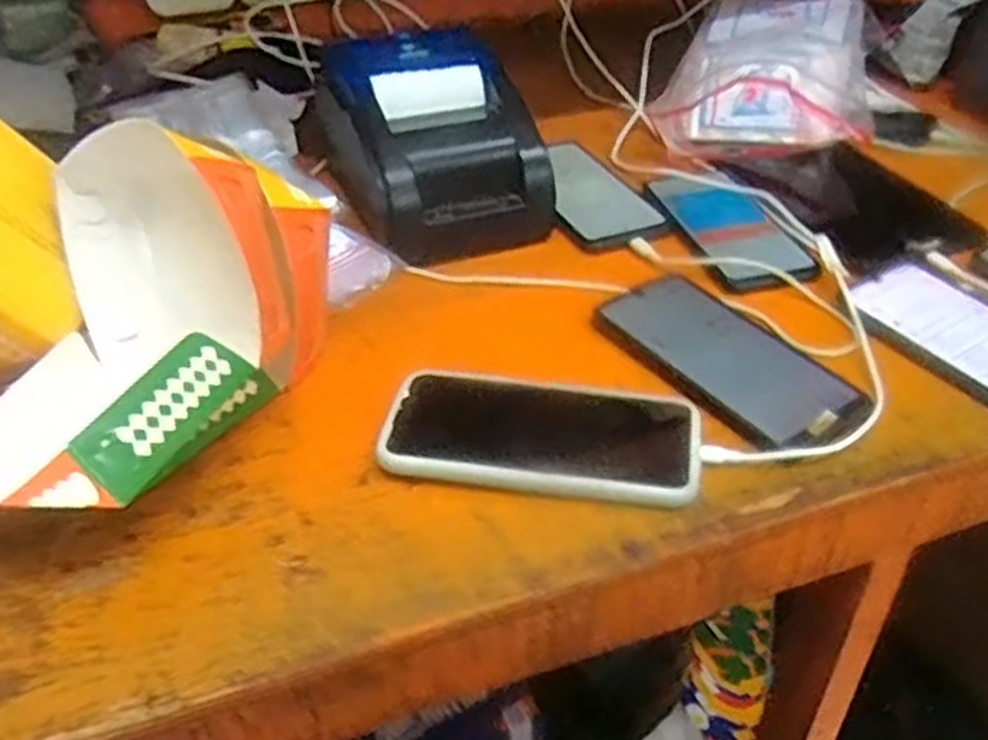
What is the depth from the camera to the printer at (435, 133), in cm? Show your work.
Edge pixels: (325, 147), (547, 149)
True size across the view ~ 16.1 cm
Size in pixels = sqrt((547 - 325)**2 + (149 - 147)**2) = 222 px
Focal length ~ 900 px
Depth = focal length * true size / size in pixels = 900 * 16.1 / 222 = 65.3 cm
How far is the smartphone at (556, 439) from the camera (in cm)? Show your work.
Edge pixels: (383, 422), (700, 460)
True size across the view ~ 17.2 cm
Size in pixels = sqrt((700 - 383)**2 + (460 - 422)**2) = 319 px
Depth = focal length * true size / size in pixels = 900 * 17.2 / 319 = 48.5 cm
